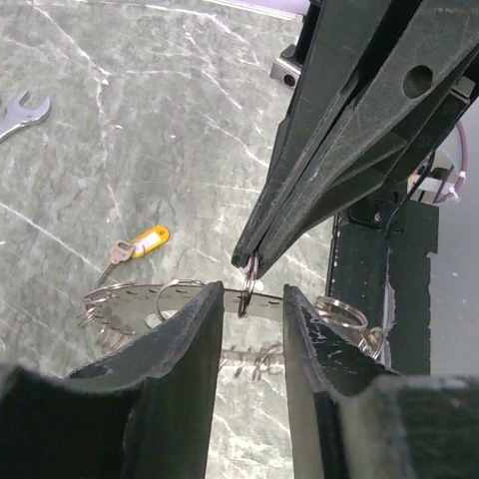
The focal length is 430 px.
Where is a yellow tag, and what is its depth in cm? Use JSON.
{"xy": [152, 239], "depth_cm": 47.0}
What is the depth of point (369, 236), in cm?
50.9
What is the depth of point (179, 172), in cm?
51.3
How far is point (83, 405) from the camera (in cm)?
4.3
